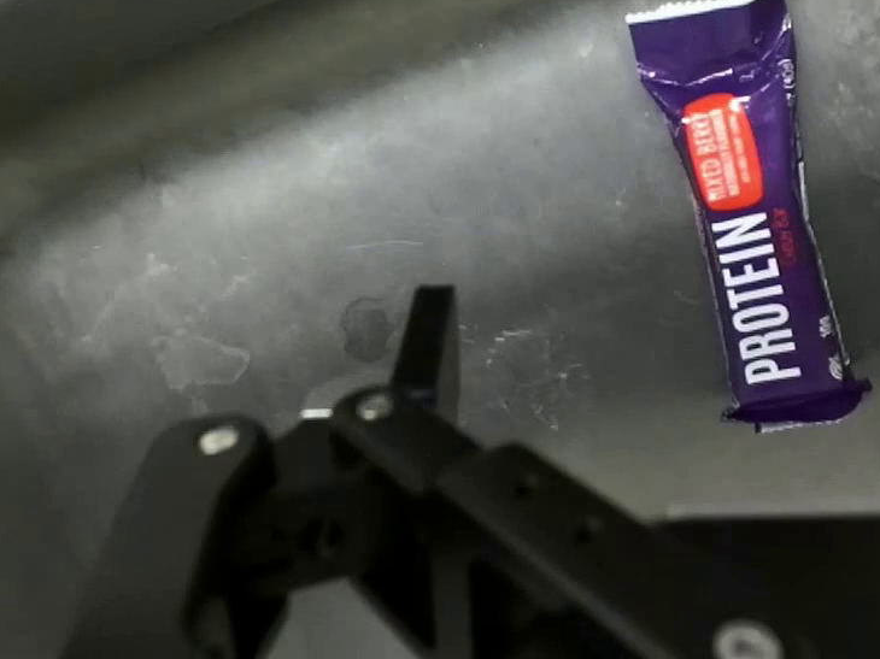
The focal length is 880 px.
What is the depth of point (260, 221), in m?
0.313
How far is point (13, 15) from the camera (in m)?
0.196
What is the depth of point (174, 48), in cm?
29.0
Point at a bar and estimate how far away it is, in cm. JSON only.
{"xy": [754, 262], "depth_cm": 27.7}
